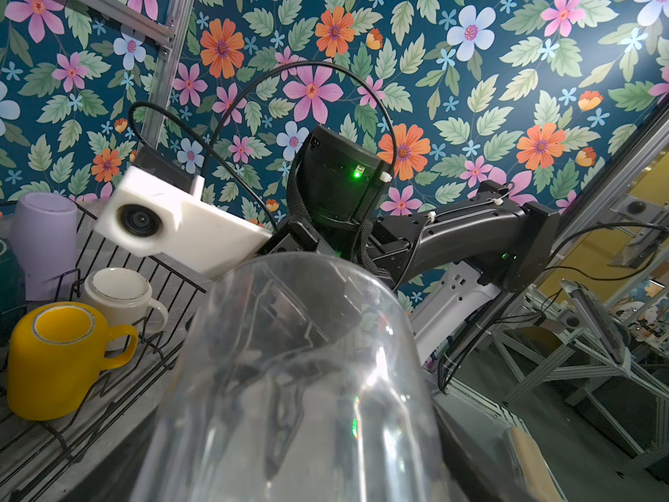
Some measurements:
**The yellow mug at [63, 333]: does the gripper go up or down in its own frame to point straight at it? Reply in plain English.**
To aim directly at the yellow mug at [63, 333], the end effector must shift, in its own frame, down.

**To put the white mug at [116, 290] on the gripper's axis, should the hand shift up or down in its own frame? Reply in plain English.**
In the gripper frame, the vertical direction toward the white mug at [116, 290] is down.

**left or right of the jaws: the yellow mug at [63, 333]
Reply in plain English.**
The yellow mug at [63, 333] lies to the gripper's left.

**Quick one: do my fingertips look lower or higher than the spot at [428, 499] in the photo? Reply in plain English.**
The fingertips are higher in the photo.

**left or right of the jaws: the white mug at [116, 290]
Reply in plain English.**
The white mug at [116, 290] lies to the gripper's left.

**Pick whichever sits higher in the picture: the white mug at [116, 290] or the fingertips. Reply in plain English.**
In the picture, the white mug at [116, 290] appears higher than the fingertips.

